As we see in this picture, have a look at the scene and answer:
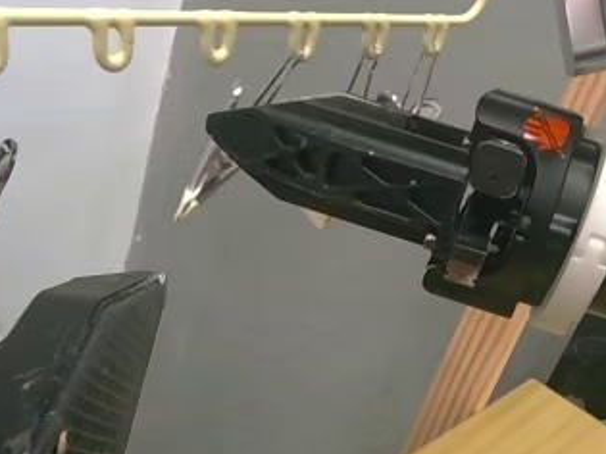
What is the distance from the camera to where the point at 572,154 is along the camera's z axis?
0.625 ft

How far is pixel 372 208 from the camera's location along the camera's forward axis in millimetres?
198

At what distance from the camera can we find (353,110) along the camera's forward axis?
0.212 m

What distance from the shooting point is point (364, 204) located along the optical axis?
19.9 centimetres

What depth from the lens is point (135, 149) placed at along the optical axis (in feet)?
3.261

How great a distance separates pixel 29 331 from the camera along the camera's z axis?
0.252 ft

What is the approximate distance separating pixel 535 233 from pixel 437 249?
0.083 feet

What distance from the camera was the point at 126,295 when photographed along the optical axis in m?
0.089

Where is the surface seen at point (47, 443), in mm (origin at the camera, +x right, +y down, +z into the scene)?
(-22, 18, 65)

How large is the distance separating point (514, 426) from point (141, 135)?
642mm

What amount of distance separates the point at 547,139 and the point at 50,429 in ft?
0.503

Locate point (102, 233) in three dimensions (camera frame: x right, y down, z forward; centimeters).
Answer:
(-25.7, 1.0, 100.6)

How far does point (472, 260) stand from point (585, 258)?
2.9 cm

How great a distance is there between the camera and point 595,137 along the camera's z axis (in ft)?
0.635

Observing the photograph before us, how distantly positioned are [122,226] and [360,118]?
0.852 meters

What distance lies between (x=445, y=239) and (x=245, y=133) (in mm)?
59

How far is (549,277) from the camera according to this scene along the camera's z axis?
0.195m

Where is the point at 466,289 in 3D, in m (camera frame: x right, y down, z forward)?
(0.043, 0.016, 0.200)
